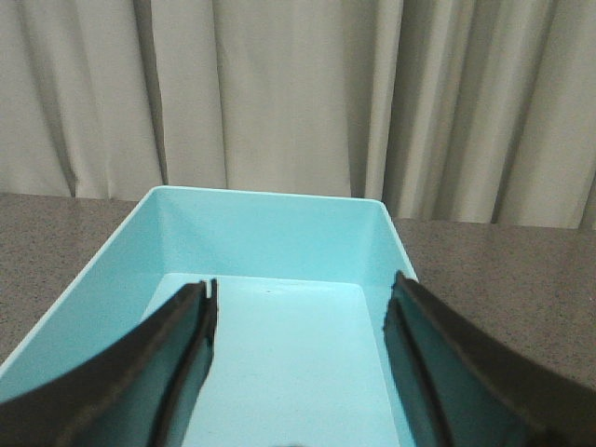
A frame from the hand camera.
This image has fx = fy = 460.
Query: which one closer to camera, the spot at pixel 156,224 or the spot at pixel 377,94?
Result: spot at pixel 156,224
Query: Find the real distance, not the image one, between the spot at pixel 56,233 and the spot at pixel 377,94. Measure in inches. Roughly is fine. Just the number.
Result: 18
Query: Give me the range from the camera to the spot at pixel 56,233. Measure in inches. Roughly is fine. Just the number.
Result: 23
Query: Could you tell me how far apart the spot at pixel 157,46 and the spot at pixel 521,45 really are, in inches? Roughly is fine. Just the number.
Result: 19
Query: What is the distance between the spot at pixel 558,150 and the spot at pixel 156,224, measured point to point, in inches? Roughly is fine. Just the number.
Result: 22
Query: Estimate depth: the spot at pixel 558,150. Measure in inches. Roughly is fine. Just the number.
Result: 26
